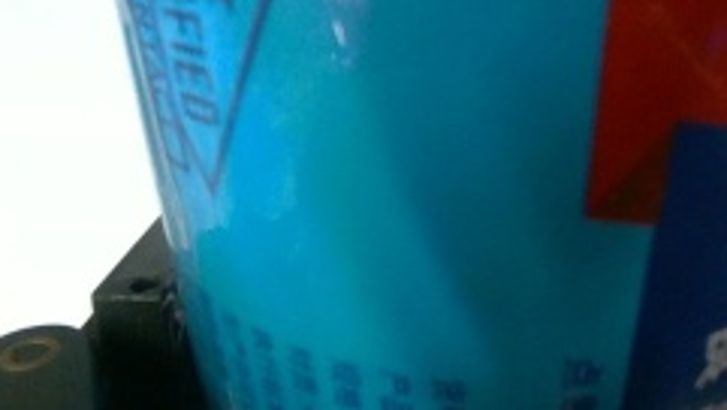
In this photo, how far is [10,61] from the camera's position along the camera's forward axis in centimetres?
19.5

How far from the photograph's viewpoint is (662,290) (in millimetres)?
45

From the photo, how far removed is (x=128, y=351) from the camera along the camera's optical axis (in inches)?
2.86

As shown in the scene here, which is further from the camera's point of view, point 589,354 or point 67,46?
point 67,46

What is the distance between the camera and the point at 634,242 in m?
0.043

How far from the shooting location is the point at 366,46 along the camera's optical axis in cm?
3.6

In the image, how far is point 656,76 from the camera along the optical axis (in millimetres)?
37

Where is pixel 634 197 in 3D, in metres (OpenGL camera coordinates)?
(0.017, 0.000, -0.041)

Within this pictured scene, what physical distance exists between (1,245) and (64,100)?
0.047 meters

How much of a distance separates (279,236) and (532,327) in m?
0.019

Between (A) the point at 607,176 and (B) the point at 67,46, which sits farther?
(B) the point at 67,46

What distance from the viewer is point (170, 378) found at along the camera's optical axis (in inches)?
2.91

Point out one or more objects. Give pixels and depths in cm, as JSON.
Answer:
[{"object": "can", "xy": [408, 182], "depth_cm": 4.0}]

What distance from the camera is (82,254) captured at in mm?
195

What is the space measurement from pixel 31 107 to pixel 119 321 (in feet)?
0.487

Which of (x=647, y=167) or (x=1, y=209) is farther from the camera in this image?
(x=1, y=209)

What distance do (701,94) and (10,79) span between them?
0.665 feet

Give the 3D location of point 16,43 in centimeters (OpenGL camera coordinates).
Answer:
(-10.2, 4.8, -19.4)
